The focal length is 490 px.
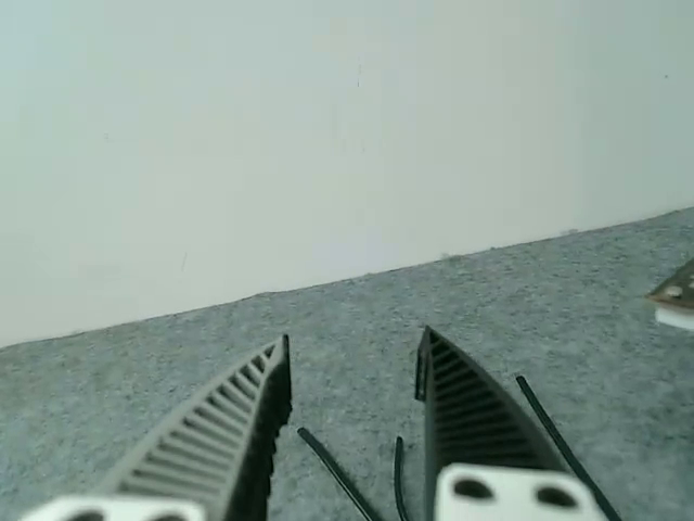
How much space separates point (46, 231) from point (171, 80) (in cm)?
18.4

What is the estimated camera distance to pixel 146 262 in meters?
0.468

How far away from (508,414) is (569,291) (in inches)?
13.20

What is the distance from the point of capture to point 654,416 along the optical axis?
0.268 meters

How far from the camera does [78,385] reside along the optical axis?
41.3 centimetres

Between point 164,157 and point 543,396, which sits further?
point 164,157

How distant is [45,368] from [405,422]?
346 millimetres

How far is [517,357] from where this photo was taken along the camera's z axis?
0.333 meters

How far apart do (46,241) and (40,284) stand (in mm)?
48

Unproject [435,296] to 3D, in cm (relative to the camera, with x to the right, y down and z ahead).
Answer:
(7.9, 3.1, 42.3)

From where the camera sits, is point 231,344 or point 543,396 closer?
point 543,396

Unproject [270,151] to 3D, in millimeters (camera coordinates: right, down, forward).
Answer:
(-65, -96, 432)

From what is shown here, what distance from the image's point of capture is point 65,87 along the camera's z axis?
40.2cm

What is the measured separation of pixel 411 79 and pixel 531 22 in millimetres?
105

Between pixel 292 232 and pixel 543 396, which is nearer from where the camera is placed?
pixel 543 396

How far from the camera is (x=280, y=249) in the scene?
0.470 metres

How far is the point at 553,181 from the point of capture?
458 mm

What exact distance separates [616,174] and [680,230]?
74mm

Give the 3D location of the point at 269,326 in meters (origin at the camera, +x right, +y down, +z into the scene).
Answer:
(-0.066, 0.058, 0.433)

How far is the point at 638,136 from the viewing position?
1.456 feet

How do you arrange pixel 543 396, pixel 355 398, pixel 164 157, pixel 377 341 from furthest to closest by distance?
pixel 164 157
pixel 377 341
pixel 355 398
pixel 543 396

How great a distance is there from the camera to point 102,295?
0.480m

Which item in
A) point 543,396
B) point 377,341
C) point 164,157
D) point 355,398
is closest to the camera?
point 543,396
